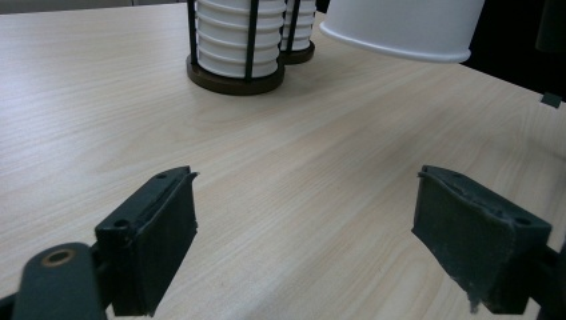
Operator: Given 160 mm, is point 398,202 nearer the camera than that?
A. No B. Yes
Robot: A
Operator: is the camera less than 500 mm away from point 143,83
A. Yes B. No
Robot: A
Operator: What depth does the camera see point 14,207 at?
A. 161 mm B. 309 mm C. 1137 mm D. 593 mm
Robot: A
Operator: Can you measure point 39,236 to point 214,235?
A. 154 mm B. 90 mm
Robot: B
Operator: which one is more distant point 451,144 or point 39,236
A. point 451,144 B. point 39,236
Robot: A
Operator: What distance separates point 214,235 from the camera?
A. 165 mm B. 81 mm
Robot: A
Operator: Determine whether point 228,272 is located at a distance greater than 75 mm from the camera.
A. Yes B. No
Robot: A
